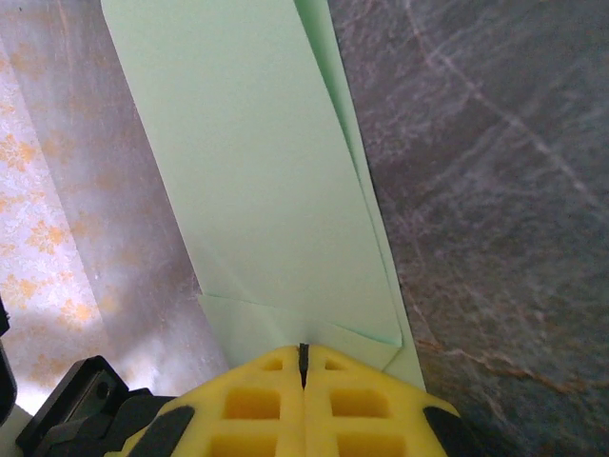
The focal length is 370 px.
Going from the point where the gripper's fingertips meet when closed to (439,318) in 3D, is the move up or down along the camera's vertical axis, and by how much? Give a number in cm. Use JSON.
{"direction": "up", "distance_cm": 2.0}

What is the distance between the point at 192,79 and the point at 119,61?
0.227ft

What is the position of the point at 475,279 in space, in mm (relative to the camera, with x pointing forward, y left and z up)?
(53, -24, -8)

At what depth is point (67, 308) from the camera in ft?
2.062

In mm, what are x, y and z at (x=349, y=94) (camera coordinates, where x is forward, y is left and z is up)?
(61, -7, 21)

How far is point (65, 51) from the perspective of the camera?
0.225 m

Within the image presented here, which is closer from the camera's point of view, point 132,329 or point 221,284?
point 221,284

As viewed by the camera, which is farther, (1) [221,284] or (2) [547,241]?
(1) [221,284]

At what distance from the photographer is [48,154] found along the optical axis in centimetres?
49.8

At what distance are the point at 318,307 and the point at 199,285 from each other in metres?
0.081

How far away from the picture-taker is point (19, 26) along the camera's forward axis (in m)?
0.347

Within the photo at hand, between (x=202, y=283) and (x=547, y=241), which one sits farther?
(x=202, y=283)

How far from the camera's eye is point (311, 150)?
0.071m

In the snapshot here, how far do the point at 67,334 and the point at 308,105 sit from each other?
2.380ft

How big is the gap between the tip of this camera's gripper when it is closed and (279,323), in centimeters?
1.6

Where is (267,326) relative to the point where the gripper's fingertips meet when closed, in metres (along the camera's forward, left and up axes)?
(0.017, 0.012, 0.005)

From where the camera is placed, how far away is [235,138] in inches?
3.63

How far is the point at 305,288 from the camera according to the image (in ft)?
0.287

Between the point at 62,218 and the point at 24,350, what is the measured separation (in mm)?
220

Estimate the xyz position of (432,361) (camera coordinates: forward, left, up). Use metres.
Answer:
(0.064, -0.021, -0.023)

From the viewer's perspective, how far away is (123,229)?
24.3 centimetres

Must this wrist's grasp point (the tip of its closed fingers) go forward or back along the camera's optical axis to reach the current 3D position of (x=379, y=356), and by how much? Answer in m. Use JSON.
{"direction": "back", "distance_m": 0.019}

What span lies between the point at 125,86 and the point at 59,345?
0.638 meters

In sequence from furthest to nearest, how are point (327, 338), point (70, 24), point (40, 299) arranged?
point (40, 299), point (70, 24), point (327, 338)

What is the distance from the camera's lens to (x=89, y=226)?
37.5cm

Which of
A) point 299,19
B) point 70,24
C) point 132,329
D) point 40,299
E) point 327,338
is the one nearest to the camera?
point 299,19

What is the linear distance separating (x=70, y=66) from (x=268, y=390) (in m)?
0.240
